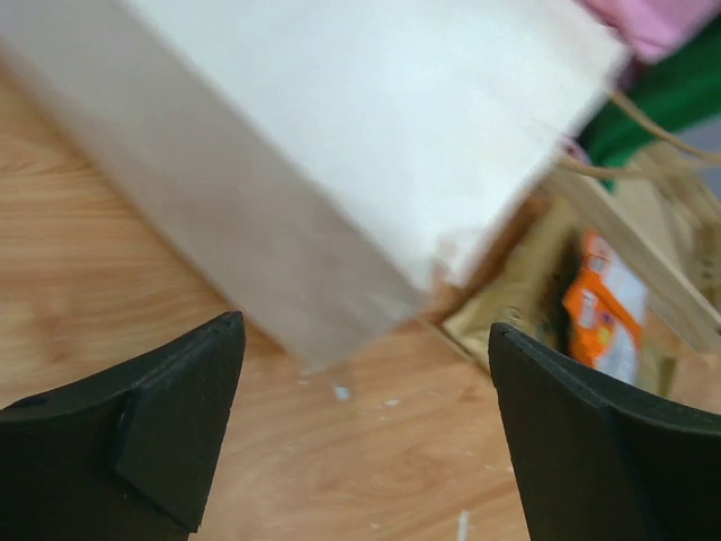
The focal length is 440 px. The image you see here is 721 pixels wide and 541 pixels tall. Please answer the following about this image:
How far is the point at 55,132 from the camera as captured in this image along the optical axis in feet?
0.816

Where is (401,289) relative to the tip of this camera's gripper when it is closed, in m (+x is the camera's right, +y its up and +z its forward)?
(0.015, 0.012, 0.032)

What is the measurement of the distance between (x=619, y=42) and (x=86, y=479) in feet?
1.091

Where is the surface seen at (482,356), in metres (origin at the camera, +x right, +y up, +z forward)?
(0.093, -0.066, 0.355)

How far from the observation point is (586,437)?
0.272 ft

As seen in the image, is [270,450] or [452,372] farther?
[452,372]

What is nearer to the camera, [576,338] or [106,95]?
[106,95]

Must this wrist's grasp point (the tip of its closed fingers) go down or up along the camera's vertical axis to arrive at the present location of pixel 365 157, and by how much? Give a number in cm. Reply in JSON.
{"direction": "up", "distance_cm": 6.5}

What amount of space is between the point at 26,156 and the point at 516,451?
0.920 feet

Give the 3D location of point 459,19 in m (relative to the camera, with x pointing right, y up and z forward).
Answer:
(0.042, 0.115, 0.198)

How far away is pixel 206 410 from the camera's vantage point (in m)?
0.117

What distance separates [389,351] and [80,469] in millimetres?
270

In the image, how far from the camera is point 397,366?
1.074 ft

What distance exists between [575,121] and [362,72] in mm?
109

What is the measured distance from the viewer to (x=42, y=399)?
3.00 inches

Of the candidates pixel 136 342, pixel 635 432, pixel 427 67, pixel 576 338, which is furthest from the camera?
pixel 576 338

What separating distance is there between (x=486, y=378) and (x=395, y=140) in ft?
0.839

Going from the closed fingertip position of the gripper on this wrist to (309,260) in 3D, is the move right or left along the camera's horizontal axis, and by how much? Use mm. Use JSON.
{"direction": "left", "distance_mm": 25}

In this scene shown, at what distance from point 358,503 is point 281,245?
7.20 inches

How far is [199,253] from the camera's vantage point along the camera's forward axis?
241 millimetres

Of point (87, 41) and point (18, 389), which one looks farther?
point (18, 389)

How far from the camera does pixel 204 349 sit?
0.375 ft

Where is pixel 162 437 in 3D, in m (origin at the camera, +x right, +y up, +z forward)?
(-0.043, -0.035, 0.093)

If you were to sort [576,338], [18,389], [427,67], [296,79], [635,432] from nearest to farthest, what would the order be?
[635,432] < [296,79] < [427,67] < [18,389] < [576,338]

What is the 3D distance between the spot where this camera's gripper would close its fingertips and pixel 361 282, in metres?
0.043

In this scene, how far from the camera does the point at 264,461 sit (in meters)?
0.258

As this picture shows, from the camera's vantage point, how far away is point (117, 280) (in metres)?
0.244
